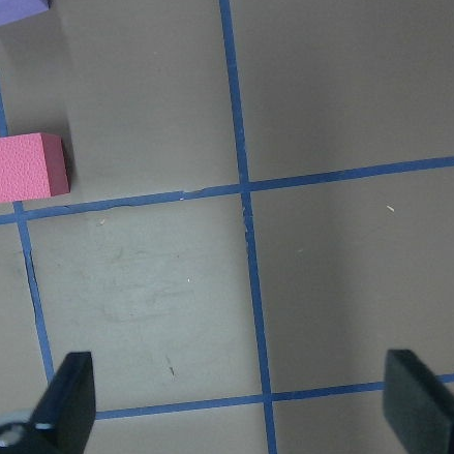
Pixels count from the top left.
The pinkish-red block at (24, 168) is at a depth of 17.4 in.
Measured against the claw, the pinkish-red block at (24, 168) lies left.
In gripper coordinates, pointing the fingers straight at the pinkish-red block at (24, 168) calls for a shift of 7.2 in to the left and 1.8 in up.
